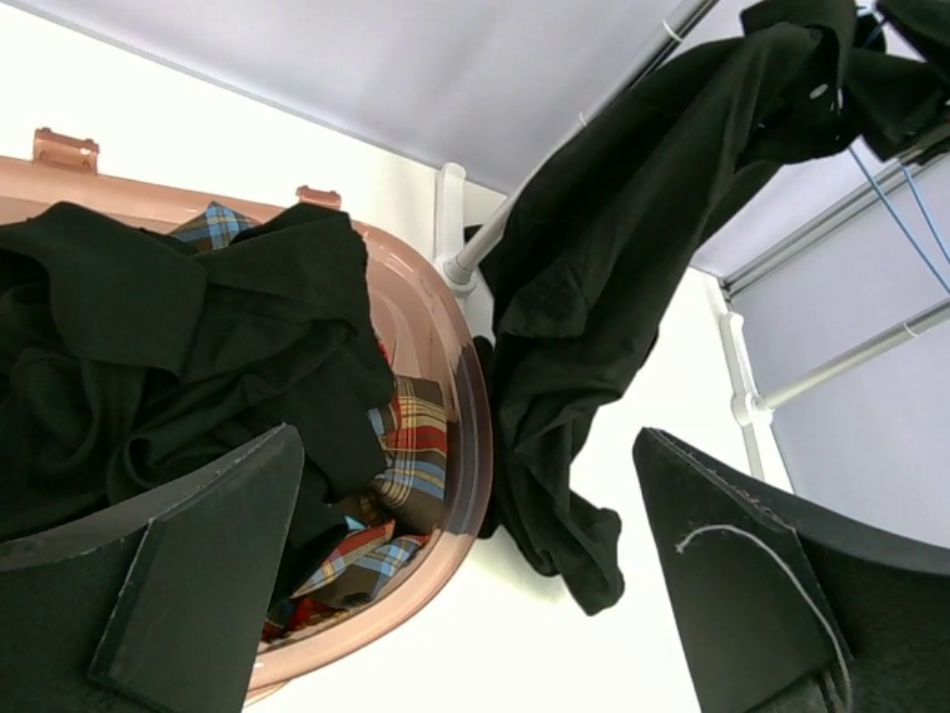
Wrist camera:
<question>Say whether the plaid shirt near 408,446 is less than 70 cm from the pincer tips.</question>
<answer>Yes</answer>
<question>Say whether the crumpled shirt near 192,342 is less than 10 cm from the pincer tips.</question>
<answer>No</answer>
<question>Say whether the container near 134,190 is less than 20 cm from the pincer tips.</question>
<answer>No</answer>
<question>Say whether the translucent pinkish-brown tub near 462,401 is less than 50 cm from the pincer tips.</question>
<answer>Yes</answer>
